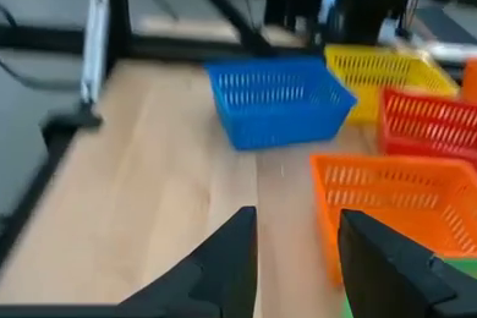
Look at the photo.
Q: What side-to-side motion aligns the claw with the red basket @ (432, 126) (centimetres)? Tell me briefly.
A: Best guess: 19.3 cm to the right.
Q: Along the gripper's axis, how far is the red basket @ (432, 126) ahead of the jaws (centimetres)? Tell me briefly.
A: Something like 36.8 cm.
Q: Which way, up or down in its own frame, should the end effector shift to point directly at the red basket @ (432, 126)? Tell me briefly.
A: It's down.
